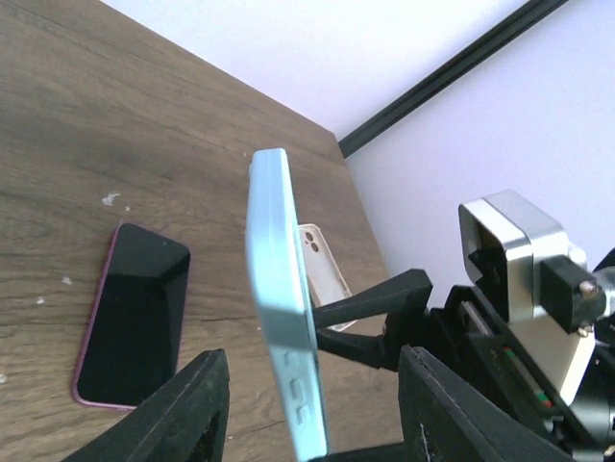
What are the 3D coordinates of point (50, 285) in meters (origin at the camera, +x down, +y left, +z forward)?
(0.036, 0.186, 0.265)

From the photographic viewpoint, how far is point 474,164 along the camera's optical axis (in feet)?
2.261

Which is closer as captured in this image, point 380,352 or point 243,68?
point 380,352

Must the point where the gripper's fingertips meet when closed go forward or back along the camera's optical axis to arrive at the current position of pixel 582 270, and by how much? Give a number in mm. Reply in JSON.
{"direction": "forward", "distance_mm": 32}

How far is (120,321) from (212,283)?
0.106 m

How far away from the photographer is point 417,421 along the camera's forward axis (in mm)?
80

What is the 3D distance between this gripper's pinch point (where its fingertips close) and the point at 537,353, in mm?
115

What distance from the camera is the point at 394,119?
79.1cm

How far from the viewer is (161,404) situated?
6.5 cm

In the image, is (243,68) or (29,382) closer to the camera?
(29,382)

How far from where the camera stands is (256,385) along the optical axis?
357mm

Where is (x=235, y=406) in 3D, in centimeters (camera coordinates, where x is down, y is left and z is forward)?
(15.2, 6.7, 33.1)

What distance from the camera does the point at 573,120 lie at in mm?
603

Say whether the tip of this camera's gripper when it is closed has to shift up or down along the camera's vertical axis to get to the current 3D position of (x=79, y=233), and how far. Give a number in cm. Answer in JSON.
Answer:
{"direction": "up", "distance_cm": 3.5}

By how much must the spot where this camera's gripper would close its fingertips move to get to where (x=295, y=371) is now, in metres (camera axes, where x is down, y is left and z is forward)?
(0.003, 0.005, 0.009)

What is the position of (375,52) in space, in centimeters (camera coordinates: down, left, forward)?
(-31.8, -11.2, 65.7)

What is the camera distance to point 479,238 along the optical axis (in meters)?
0.158

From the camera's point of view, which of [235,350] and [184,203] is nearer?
[235,350]

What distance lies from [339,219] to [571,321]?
1.728 feet

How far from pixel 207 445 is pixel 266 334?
28mm

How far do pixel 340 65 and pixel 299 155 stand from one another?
0.176 m

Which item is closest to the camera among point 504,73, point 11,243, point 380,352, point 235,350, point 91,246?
point 380,352

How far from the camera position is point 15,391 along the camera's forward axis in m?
0.224

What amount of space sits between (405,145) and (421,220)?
0.165 m

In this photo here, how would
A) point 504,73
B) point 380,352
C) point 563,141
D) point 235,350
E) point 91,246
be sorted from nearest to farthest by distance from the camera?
point 380,352 → point 91,246 → point 235,350 → point 563,141 → point 504,73

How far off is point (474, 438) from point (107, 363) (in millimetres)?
274

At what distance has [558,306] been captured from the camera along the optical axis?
5.22 inches
